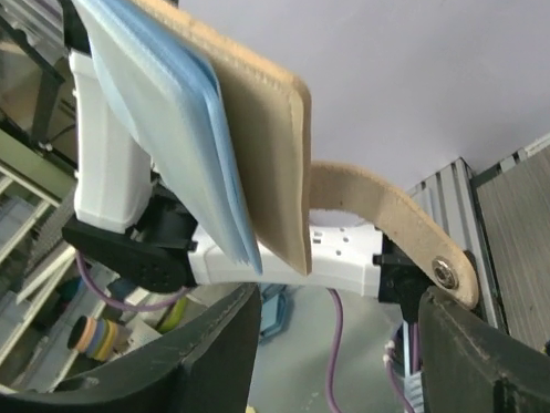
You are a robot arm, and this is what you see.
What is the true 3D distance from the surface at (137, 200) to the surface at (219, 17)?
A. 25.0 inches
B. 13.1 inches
B
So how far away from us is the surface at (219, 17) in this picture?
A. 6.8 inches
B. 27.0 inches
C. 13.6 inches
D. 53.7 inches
B
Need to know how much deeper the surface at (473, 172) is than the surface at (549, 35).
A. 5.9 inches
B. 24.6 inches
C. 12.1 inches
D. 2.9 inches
A
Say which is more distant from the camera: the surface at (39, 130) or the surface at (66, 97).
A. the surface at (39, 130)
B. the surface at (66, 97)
A
